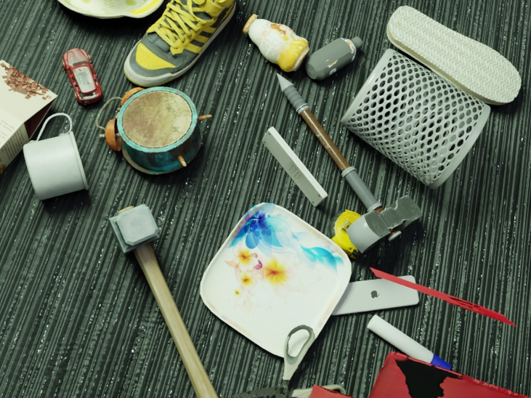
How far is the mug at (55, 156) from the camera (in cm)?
92.3
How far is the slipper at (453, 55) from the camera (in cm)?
117.2
